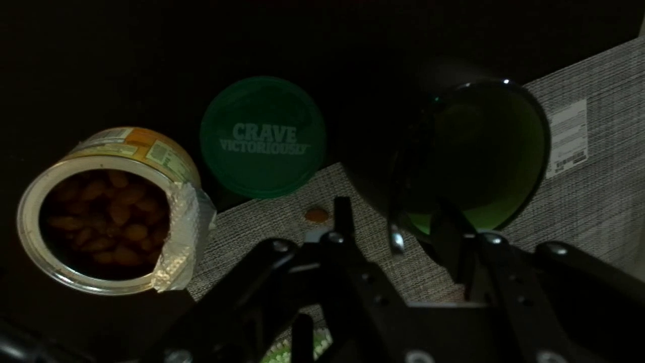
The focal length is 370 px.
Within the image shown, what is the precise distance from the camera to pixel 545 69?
0.295m

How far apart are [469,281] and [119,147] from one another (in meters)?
0.182

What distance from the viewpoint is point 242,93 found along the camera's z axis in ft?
0.791

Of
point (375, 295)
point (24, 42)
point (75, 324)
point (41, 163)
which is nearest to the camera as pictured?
point (375, 295)

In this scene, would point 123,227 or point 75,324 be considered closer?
point 123,227

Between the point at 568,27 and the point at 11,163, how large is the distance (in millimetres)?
401

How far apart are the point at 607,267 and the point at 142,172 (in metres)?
0.200

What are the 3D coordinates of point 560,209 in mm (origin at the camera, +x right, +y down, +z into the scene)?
(225, 26, 354)

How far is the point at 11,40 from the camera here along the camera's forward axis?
20.7 cm

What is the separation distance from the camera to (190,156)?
0.830 ft

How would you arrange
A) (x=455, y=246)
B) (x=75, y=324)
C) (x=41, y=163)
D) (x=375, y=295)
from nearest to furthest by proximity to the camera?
(x=375, y=295), (x=455, y=246), (x=41, y=163), (x=75, y=324)

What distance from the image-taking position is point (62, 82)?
220 mm

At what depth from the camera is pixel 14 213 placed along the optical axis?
0.242 meters

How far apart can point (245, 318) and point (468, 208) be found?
16.0 centimetres

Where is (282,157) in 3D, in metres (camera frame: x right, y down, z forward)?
(-0.030, -0.018, 0.262)

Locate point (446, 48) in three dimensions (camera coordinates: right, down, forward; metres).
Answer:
(0.087, -0.097, 0.268)

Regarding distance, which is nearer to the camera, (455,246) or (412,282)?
(455,246)

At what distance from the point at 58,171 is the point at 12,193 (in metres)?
0.087

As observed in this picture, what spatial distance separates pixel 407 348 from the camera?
7.1cm

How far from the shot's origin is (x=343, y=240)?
0.125 metres

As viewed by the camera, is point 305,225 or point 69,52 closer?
point 69,52

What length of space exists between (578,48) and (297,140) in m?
0.236

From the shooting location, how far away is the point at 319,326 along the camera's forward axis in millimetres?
334
